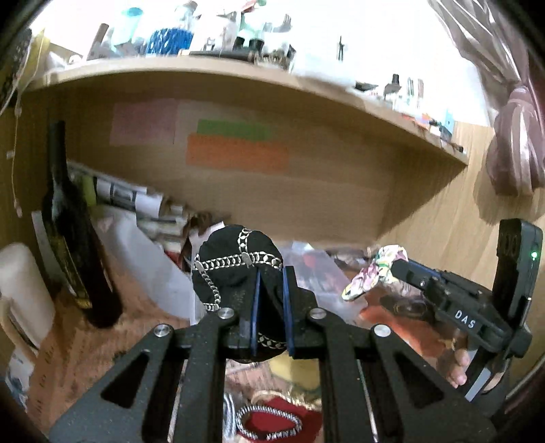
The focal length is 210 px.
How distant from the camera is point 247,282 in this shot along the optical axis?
0.329ft

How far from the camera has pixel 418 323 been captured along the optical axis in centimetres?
31.9

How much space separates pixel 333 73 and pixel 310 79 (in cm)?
2.5

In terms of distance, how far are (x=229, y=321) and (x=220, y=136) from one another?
36.7 cm

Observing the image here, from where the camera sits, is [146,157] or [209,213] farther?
[209,213]

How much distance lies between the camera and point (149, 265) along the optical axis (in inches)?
10.98

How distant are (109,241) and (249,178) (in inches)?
11.35

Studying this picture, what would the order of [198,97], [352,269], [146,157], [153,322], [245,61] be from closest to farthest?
1. [245,61]
2. [153,322]
3. [198,97]
4. [146,157]
5. [352,269]

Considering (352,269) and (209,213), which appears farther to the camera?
(352,269)

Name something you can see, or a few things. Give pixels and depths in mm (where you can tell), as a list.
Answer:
- round black cap (231,258): 124 mm
- dark glass bottle (73,245)

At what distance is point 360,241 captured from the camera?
55.9 cm

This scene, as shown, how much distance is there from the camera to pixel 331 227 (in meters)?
0.514

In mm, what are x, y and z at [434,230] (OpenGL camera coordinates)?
(368, -24, -371)

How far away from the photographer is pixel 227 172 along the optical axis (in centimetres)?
40.2

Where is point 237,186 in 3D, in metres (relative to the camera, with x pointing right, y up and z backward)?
(-0.070, 0.069, -0.419)

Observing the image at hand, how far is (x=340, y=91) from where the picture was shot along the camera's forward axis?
0.595ft

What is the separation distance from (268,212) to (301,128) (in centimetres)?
19.5

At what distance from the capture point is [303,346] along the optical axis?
6.3 centimetres
